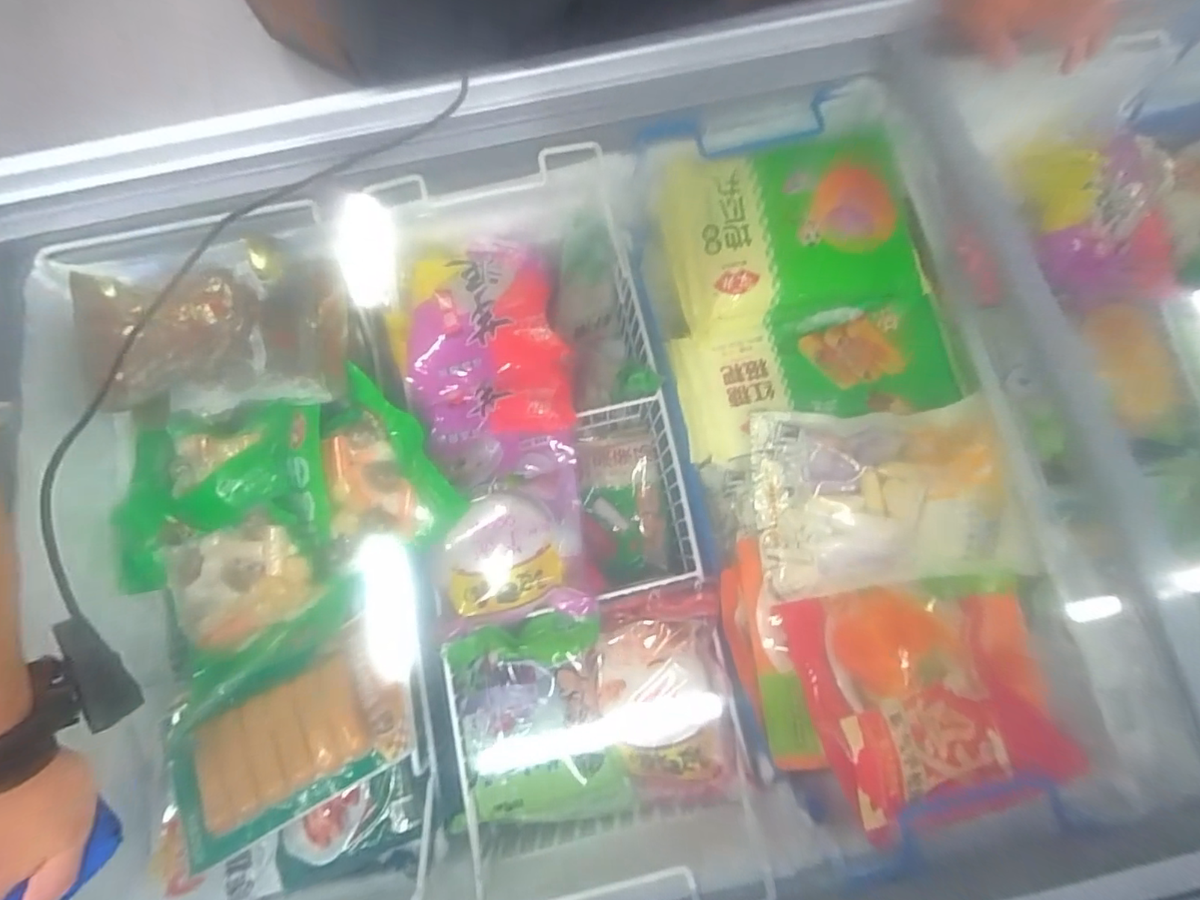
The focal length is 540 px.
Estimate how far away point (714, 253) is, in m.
0.514
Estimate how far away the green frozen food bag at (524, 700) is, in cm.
54.2
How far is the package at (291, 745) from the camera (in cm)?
52.5
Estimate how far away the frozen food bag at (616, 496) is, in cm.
66.3
